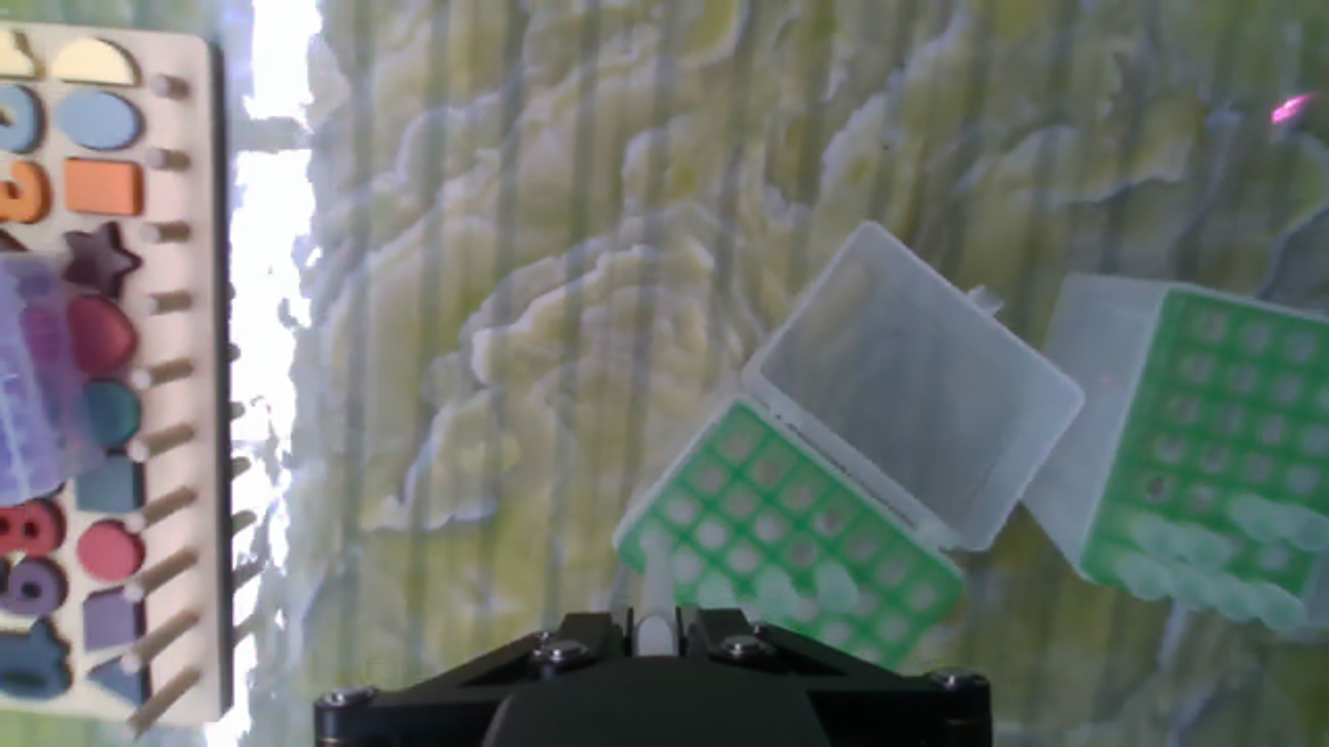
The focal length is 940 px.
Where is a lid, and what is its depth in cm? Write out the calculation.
Location: (916, 393)
Edges: (806, 295), (1030, 477)
Size in the image = sqrt((1030 - 806)^2 + (477 - 295)^2) = 289 px
Real size: about 14.6 cm
Depth = focal length * real size / size in the image = 940 * 14.6 / 289 = 47.5 cm
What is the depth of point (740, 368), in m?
0.508
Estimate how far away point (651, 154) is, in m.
0.491
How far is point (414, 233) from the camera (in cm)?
50.6
